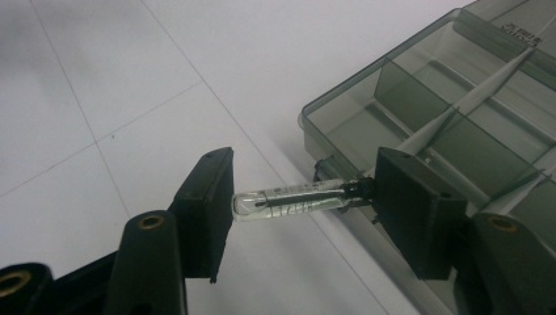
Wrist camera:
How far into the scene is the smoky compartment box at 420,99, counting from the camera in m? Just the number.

0.164

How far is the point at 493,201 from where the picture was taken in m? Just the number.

0.158

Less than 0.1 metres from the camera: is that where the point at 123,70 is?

Nope

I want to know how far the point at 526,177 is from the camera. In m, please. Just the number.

0.135

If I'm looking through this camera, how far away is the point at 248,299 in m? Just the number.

0.153

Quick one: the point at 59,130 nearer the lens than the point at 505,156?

Nope

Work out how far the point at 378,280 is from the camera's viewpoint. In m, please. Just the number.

0.152

